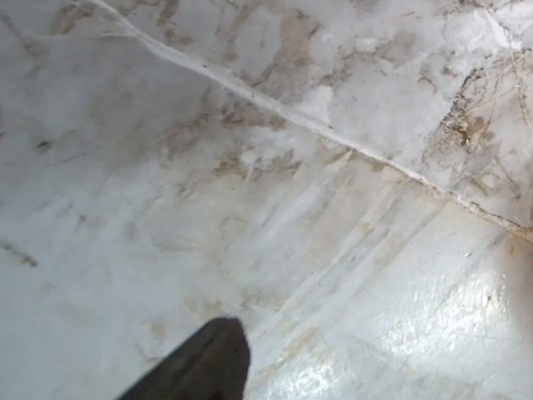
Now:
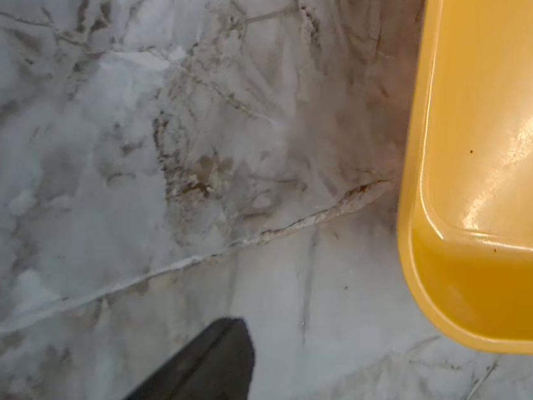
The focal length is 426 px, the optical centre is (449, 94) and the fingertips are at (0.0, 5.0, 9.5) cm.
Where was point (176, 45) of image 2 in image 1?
[520, 40]
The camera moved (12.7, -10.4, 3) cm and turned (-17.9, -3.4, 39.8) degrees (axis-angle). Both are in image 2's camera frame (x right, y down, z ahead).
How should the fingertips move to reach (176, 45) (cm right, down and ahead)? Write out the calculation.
In image 1: (520, 40)
Lens distortion: small
Corrected for the turn = (520, 40) rotated by (17.9, 3.4, -39.8) degrees = (448, -144)
Disparity in x = 448 - 176 = 272 px
Pixels from centre = 448 - 449 = -1 px
Depth = (focal length · move right - pixels from centre · move ahead) / disparity = (426 · 12.7 - (-1) · 3) / 272 = (5410.2 - (-3)) / 272 = 5413.2 / 272 = 19.9 cm
Right of the camera = (x - centre x) · depth / focal length = (176 - 449) · 19.9 / 426 = -12.8 cm
Down from the camera = (y - centre y) · depth / focal length = (45 - 94) · 19.9 / 426 = -2.3 cm
Offset = (right, down, depth) - fingertips = (-12.8, -2.3, 19.9) - (0.0, 5.0, 9.5) = (-12.8, -7.3, 10.4) cm
Between the fingers? no
